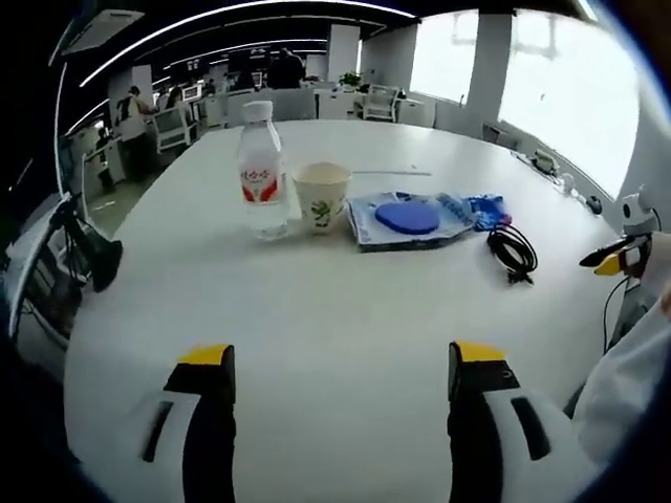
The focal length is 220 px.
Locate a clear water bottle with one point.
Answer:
(260, 168)

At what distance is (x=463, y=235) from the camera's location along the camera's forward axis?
327 millimetres

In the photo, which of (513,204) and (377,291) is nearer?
(377,291)

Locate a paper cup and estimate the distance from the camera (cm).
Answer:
(322, 196), 25.4 cm

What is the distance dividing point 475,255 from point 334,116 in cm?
310.1

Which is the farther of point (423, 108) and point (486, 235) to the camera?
point (423, 108)

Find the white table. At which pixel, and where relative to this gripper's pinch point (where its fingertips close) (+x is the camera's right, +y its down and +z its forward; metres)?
(346,314), offset (0.006, 0.015, 0.093)

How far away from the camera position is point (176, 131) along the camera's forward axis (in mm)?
1780

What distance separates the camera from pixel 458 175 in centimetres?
51.7

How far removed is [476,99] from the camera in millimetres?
2066

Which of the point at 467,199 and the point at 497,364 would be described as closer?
the point at 497,364

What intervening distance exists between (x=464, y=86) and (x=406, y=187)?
3.264m

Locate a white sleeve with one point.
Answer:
(629, 377)

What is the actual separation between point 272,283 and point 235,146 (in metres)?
0.566

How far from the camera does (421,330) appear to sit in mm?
206

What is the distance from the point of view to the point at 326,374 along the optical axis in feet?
0.562

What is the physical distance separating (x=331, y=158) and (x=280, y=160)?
0.316 meters

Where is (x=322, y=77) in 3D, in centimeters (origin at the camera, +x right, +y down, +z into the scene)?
(-47.7, -407.8, 406.8)

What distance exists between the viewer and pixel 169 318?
0.187 m

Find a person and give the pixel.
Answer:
[133,122]

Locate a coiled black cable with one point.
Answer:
(512, 252)

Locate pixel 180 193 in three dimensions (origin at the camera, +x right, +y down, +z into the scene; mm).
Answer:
(-353, -123, 379)

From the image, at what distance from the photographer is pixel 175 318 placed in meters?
0.190
